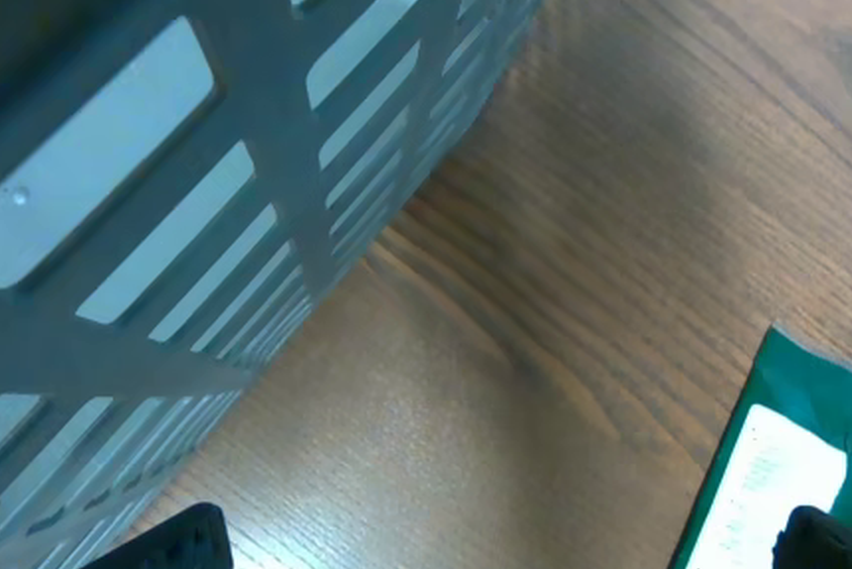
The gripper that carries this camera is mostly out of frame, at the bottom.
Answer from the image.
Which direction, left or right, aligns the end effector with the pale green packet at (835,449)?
right

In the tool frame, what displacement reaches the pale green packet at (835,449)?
0.161 m to the right, then 0.119 m down, then 0.175 m forward

